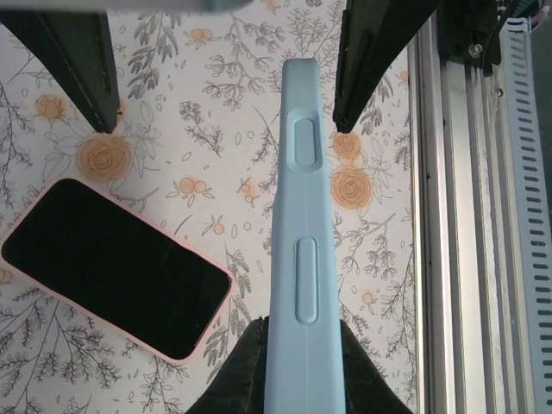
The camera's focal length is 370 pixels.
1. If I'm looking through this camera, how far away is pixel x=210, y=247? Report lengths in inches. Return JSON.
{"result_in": 11.5}
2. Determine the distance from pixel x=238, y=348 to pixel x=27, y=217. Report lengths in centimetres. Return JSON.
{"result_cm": 24.7}
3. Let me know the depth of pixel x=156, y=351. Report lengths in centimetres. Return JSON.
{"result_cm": 25.7}
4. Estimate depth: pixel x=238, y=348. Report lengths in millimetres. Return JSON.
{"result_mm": 75}
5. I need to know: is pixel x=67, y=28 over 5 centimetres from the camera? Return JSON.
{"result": true}
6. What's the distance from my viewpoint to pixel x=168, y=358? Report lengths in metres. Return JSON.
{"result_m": 0.258}
